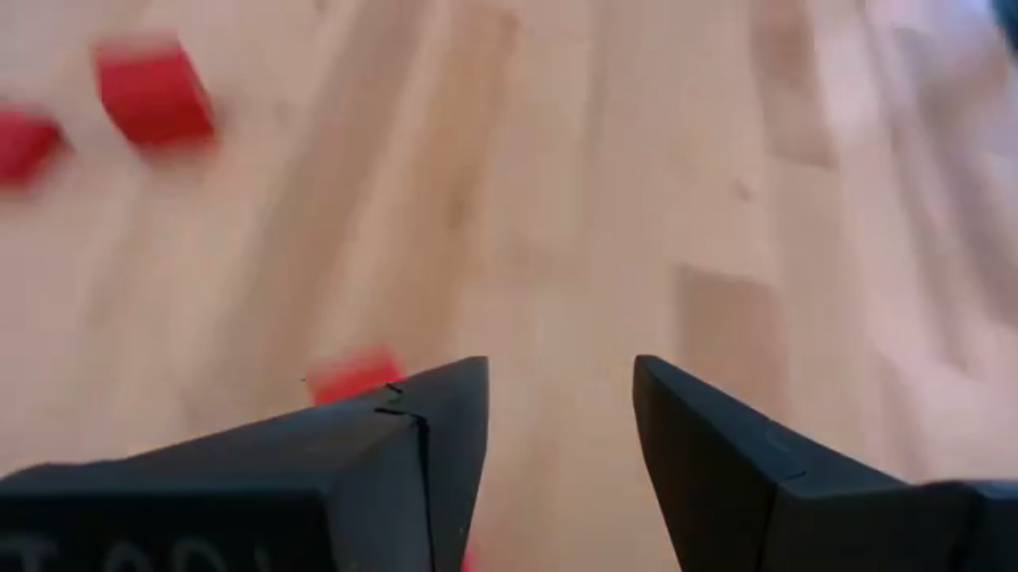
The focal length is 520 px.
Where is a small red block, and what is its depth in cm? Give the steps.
Location: (358, 375)
Edge pixels: (312, 391), (394, 362)
Size in pixels = sqrt((394 - 312)^2 + (391 - 362)^2) = 87 px
Physical size ≈ 2.8 cm
Distance = focal length * physical size / size in pixels = 520 * 2.8 / 87 = 16.7 cm
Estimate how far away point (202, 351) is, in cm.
17.9
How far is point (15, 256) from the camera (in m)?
0.18
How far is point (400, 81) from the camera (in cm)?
24.9
